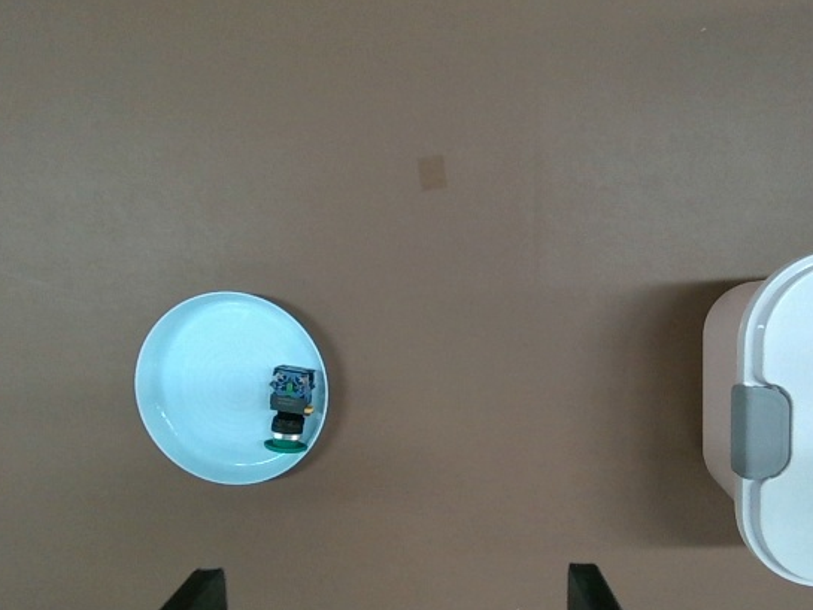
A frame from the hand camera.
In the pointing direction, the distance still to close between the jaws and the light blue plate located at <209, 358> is 15.5 inches.
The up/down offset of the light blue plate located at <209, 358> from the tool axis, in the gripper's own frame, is 1.1 inches up.
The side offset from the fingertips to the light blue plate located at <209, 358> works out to 8.2 inches left.
